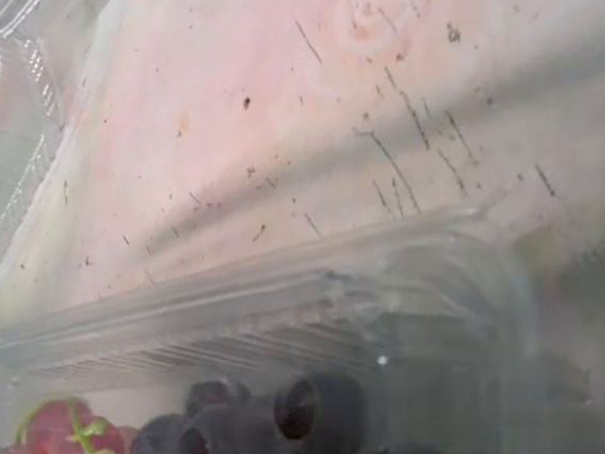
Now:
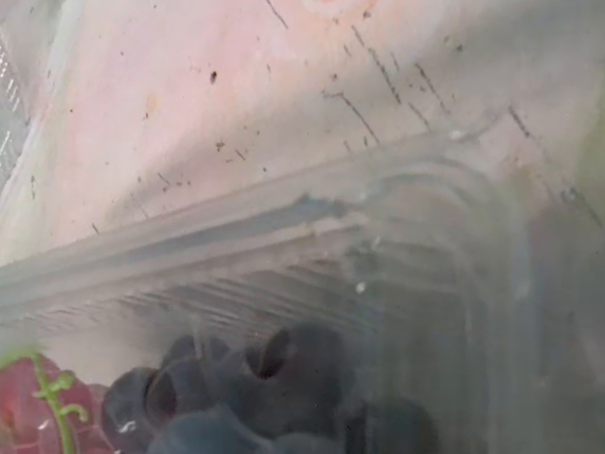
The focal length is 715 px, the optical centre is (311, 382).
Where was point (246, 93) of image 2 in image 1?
[279, 123]
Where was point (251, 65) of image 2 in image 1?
[284, 95]
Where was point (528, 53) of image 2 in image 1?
[556, 113]
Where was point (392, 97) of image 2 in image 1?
[422, 142]
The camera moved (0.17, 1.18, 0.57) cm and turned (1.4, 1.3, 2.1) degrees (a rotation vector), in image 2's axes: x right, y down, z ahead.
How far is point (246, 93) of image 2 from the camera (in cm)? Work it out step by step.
Same point in image 1: (279, 123)
Lens distortion: small, but non-square pixels can throw off triangulation
Depth by eye ~ 19.9 cm
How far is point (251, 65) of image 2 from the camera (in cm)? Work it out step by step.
Same point in image 1: (284, 95)
Lens distortion: small, but non-square pixels can throw off triangulation
Depth by eye ~ 19.8 cm
